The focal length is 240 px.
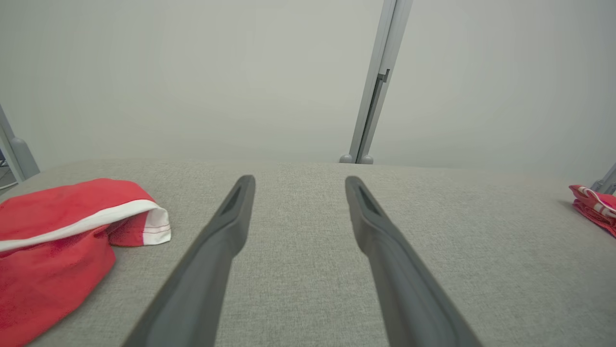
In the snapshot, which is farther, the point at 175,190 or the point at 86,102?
the point at 86,102

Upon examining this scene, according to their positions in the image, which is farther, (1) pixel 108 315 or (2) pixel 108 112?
(2) pixel 108 112

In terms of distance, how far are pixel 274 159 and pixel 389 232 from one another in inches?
26.18

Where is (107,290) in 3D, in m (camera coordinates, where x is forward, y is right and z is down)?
(0.188, -0.164, 0.102)

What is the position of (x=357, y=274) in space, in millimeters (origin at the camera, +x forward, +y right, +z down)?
(225, 49, 103)

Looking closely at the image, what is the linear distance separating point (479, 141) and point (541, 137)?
0.24m

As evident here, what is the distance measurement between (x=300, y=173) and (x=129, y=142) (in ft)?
1.86

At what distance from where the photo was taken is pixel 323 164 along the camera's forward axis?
42.8 centimetres

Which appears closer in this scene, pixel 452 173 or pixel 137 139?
pixel 452 173

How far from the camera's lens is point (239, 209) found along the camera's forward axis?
0.270ft

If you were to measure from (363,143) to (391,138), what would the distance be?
9.0 cm

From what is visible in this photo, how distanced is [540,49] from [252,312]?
93.9 centimetres

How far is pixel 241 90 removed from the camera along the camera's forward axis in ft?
2.02

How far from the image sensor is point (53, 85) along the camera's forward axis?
1.834ft

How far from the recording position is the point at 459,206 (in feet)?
1.11

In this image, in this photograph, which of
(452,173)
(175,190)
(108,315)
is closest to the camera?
(108,315)

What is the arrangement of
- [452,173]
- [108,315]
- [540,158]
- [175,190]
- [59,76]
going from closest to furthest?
[108,315]
[175,190]
[452,173]
[59,76]
[540,158]

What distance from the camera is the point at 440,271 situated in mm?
236

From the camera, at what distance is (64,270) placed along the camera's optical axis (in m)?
0.17

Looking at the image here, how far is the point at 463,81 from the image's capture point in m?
0.66

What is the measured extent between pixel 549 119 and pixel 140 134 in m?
1.27

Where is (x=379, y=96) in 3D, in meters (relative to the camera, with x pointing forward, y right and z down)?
(0.664, 0.208, -0.200)

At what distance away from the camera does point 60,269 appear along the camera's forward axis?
6.50 inches
